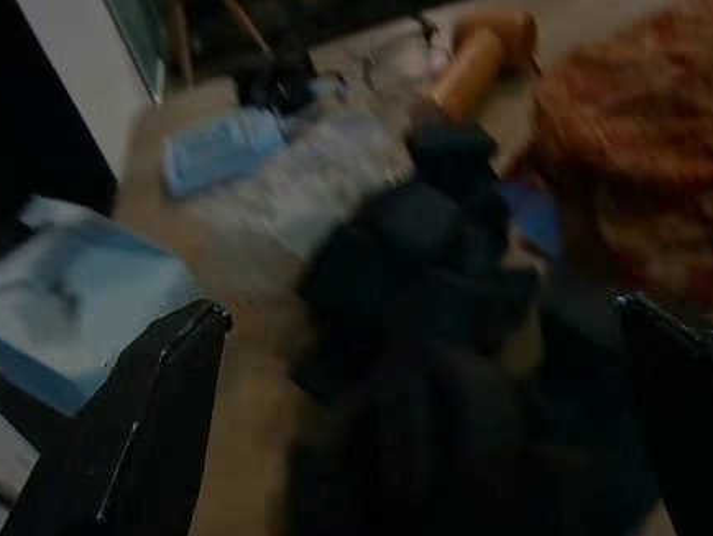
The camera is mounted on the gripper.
**Question:** What depth does the camera see pixel (551, 388) at?
**Answer:** 184 millimeters

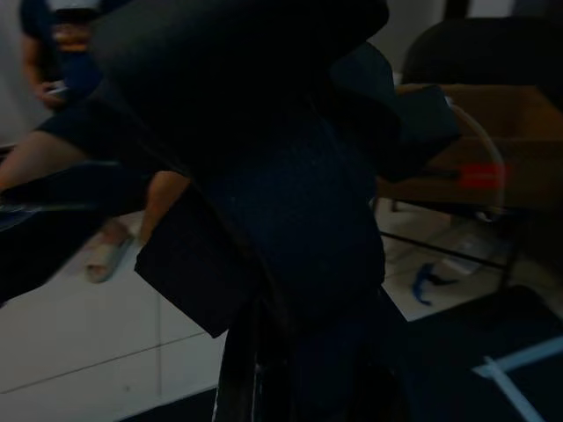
**Question:** What depth does the camera see pixel (258, 158) at?
**Answer:** 63 millimeters

